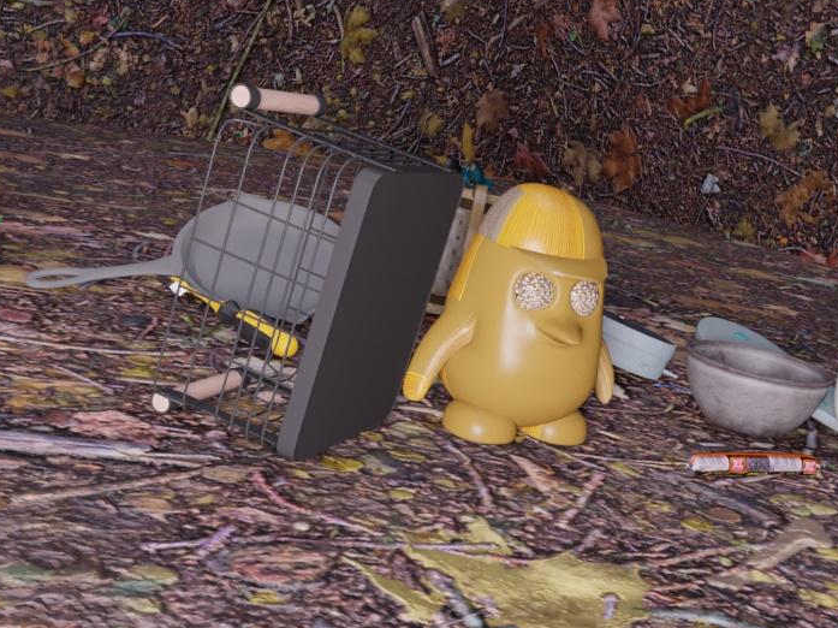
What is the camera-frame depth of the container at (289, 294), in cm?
79.4
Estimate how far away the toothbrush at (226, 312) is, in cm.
104.5
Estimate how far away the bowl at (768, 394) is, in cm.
107.8
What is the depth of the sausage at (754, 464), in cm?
92.7
